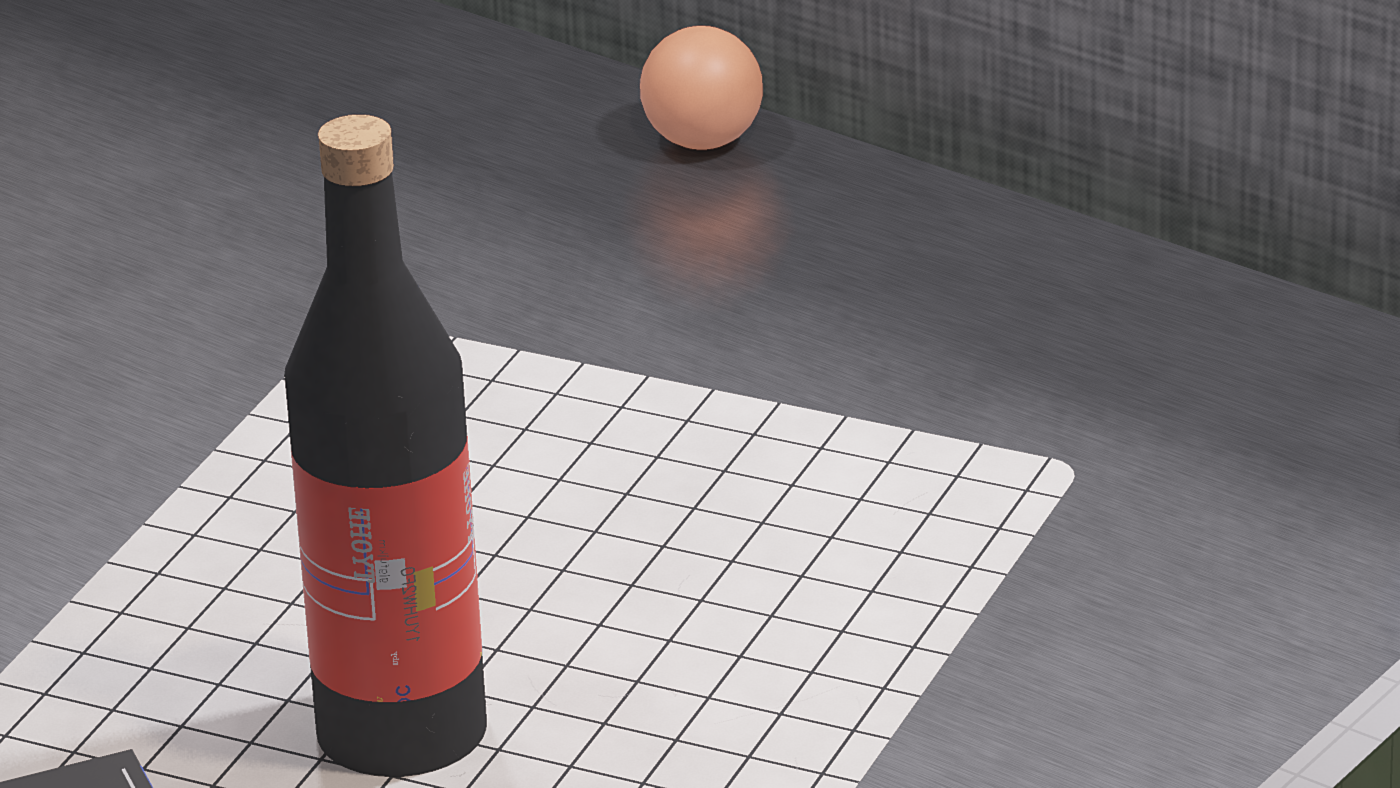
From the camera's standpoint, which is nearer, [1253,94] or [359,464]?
[359,464]

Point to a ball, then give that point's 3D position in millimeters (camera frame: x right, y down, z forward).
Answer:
(701, 87), at (1, -158, 2828)

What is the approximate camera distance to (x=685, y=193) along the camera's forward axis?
283.1 cm

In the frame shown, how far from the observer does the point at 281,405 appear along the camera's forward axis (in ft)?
8.746

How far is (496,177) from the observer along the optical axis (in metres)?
2.852

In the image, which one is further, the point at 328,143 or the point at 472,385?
the point at 472,385

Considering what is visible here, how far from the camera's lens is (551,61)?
296.0 cm

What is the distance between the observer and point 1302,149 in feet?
9.052

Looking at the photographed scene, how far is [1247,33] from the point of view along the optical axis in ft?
9.015

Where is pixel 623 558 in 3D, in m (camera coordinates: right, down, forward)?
(-0.035, 0.076, 2.539)

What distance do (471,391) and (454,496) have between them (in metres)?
0.332

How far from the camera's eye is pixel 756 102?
2849 mm

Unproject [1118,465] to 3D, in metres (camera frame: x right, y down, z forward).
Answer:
(0.198, 0.034, 2.592)

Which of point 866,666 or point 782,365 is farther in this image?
point 782,365

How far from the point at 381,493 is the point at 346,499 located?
1.6cm

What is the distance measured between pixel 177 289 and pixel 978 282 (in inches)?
15.91

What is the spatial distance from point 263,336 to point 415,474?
41.9 centimetres

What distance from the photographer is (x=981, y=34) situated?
2859 millimetres
